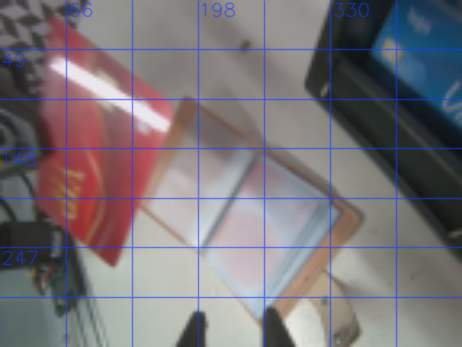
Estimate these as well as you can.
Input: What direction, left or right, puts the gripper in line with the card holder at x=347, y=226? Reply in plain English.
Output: Right, as far as I can tell.
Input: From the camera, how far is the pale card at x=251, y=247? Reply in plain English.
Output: The depth is 175 millimeters.
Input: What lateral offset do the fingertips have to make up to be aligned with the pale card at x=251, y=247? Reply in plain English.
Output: I'd say 26 millimeters to the right.
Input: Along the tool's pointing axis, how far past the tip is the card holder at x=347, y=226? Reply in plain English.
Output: Roughly 61 millimeters.
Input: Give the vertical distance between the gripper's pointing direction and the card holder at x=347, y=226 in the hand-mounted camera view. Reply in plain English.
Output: Estimate: 3 millimeters up.
